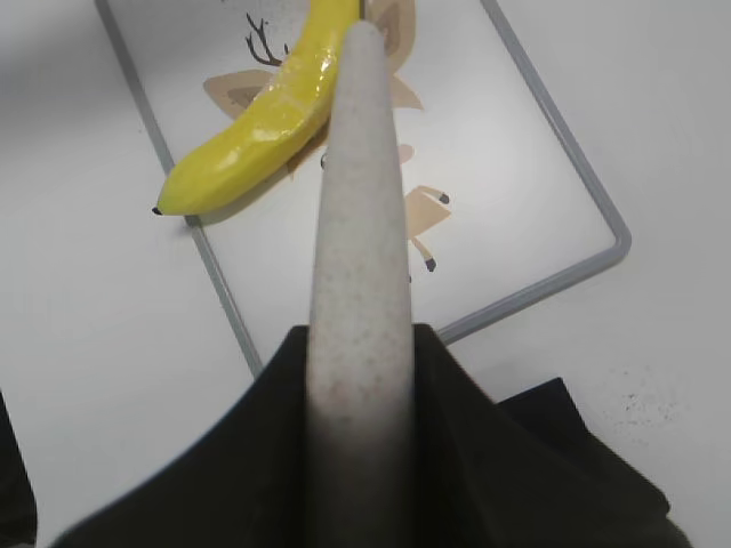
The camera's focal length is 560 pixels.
distance between the surface at (512, 452) and the surface at (296, 196)	0.268m.
the surface at (700, 175) depth (from camera)	0.295m.
the surface at (144, 299) z distance from camera	0.344m.
farther one between the surface at (512, 452) and the surface at (302, 236)	The surface at (302, 236).
the surface at (271, 135) depth estimate	0.303m.
